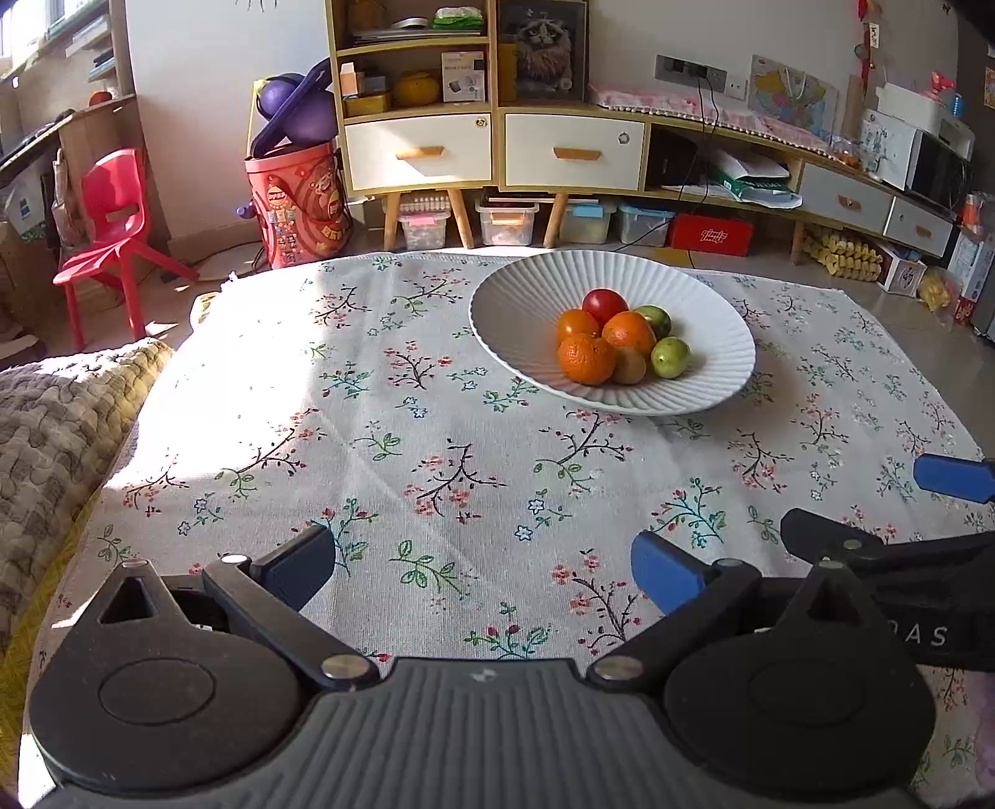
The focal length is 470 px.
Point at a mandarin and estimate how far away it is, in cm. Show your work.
Pixel: (585, 358)
Edge pixels: (557, 353), (614, 366)
Span in the image = sqrt((614 - 557)**2 + (366 - 353)**2) = 58 px
Physical span ~ 3.6 cm
Distance from the camera = focal length * physical span / span in the image = 470 * 3.6 / 58 = 29.2 cm
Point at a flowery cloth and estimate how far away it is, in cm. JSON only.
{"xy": [336, 394], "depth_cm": 30.7}
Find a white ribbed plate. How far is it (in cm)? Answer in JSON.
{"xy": [516, 307], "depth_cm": 34.1}
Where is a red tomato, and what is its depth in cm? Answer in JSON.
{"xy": [602, 304], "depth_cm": 32.6}
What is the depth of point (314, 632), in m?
0.069
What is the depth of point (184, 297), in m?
1.136
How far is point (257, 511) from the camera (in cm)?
24.0
